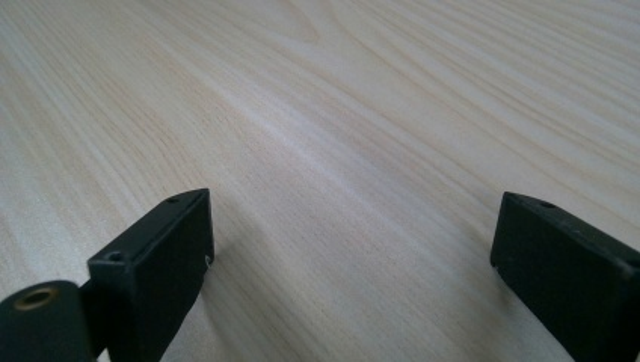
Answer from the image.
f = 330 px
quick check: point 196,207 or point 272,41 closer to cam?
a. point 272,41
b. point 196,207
b.

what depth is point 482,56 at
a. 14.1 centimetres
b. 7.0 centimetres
a.

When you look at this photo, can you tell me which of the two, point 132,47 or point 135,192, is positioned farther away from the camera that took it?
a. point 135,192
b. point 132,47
b.

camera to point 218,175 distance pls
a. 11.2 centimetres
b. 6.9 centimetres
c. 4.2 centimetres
a.

